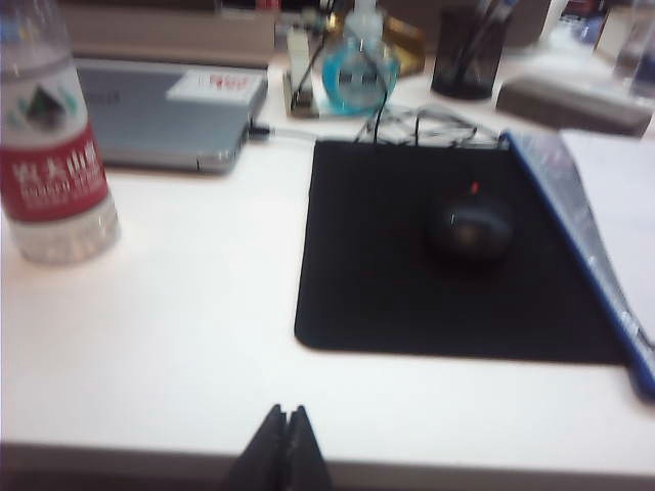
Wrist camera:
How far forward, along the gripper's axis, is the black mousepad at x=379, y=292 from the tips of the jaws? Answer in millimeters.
174 mm
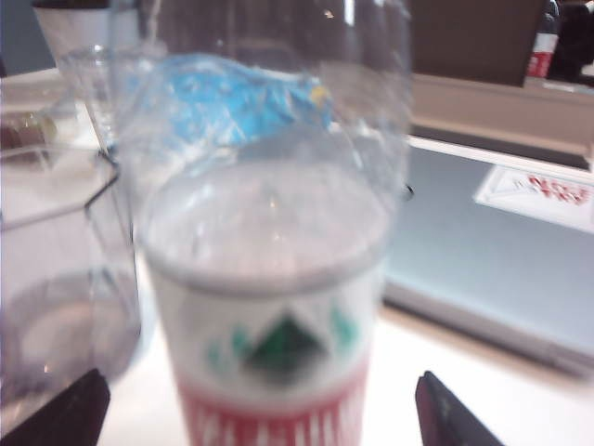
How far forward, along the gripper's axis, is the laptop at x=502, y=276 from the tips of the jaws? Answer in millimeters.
138 mm
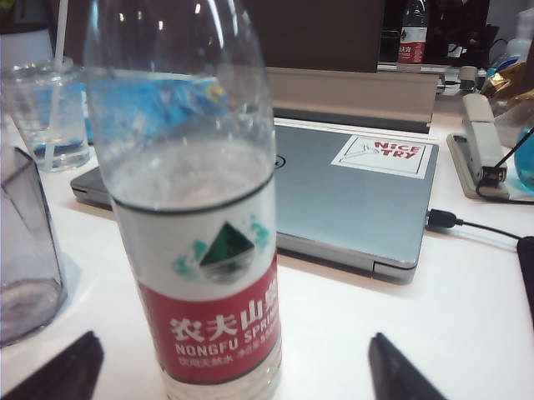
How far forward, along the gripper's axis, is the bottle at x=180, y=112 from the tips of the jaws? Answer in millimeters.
48 mm
